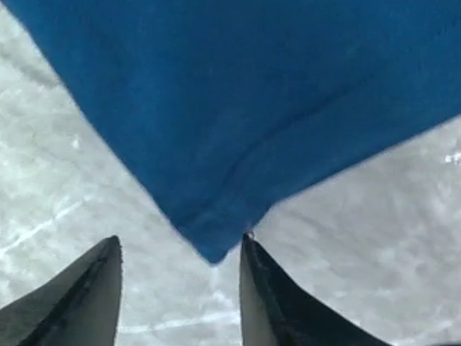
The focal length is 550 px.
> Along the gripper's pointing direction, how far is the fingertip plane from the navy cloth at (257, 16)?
~1.8 inches
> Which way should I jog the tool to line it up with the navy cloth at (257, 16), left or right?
right
